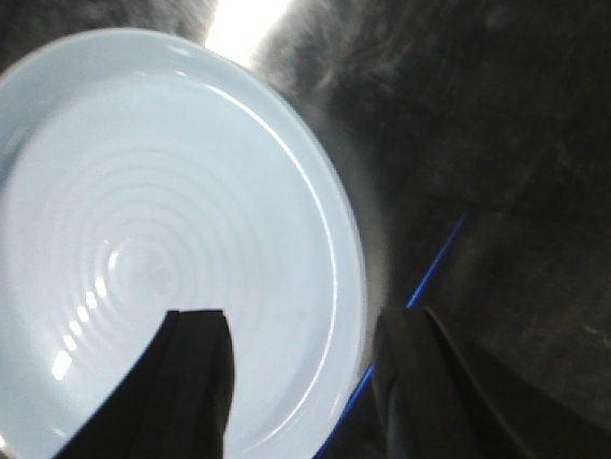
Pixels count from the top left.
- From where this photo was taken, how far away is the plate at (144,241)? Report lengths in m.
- About 0.219 m from the camera.
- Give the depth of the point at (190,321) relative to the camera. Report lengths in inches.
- 4.1 in from the camera.
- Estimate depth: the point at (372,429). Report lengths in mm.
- It's 208 mm away.
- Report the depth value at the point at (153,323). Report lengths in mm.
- The depth is 220 mm.
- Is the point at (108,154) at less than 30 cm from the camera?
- yes
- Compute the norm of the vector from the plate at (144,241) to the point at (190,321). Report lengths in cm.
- I'd say 12.4 cm.
